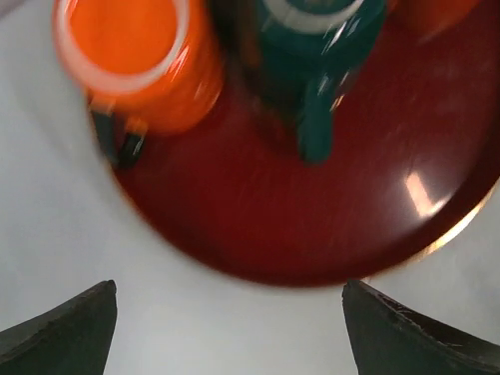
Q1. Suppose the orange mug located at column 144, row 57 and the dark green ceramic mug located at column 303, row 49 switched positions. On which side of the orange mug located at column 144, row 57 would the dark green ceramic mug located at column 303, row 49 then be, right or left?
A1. left

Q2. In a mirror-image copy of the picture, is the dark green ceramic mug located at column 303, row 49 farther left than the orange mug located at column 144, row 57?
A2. yes

